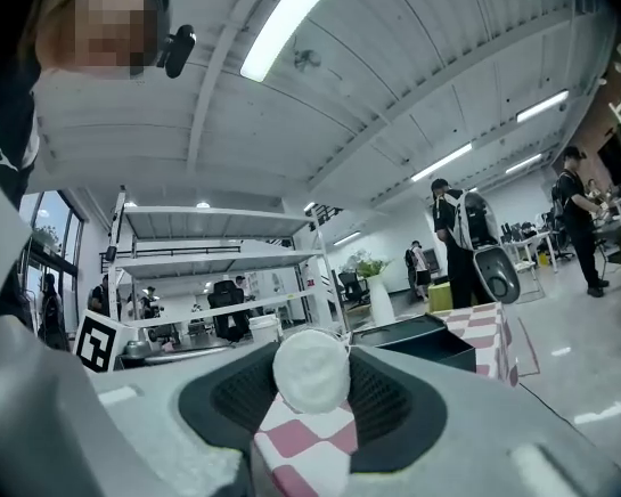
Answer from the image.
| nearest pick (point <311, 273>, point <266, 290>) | Point <311, 273> |
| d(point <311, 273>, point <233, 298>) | 1.15 m |
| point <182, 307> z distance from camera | 5.16 m |
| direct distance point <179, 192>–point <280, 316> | 3.70 m |
